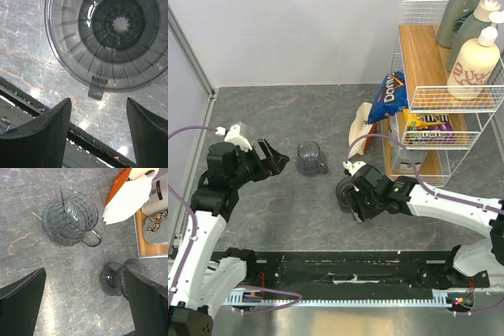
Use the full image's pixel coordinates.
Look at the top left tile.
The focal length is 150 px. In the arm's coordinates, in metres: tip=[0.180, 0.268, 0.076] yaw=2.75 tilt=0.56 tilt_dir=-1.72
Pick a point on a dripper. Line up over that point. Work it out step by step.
Dripper: at (119, 42)
Where the gripper would land: (105, 81)
Offset right in the image ≈ 0.017 m
Offset up in the image ≈ 0.053 m
Image right, in the arm's axes = (cos(yaw), sin(yaw)) = (cos(2.75), sin(2.75)) = (-0.924, 0.382)
Image up, in the arm's axes = (-sin(yaw), cos(yaw)) = (-0.382, -0.924)
Move = offset right × image right + offset up × image up = 0.017 × (-0.924, 0.382) + 0.053 × (-0.382, -0.924) = (-0.036, -0.042) m
Goal = tip + move = (0.180, 0.268) + (-0.036, -0.042) = (0.144, 0.226) m
Distance to move = √((-0.036)² + (-0.042)²) = 0.055 m
Lined up before the move (within 0.02 m)? 0.055 ≥ 0.02, so no
